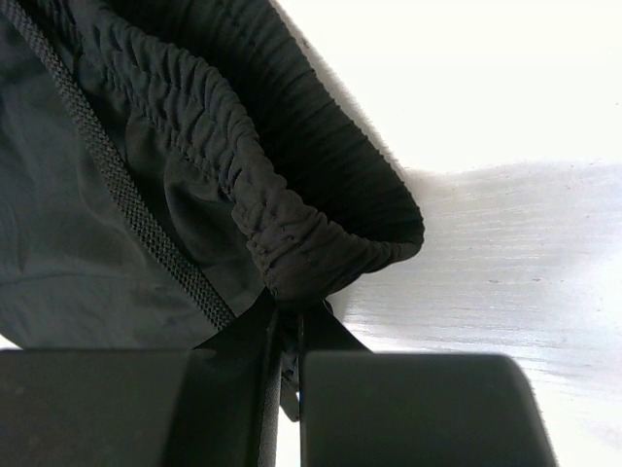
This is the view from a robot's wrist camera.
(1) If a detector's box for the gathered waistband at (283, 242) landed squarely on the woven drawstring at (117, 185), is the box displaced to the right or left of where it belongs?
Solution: left
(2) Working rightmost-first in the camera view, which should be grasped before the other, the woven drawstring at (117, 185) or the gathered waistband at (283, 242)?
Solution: the gathered waistband
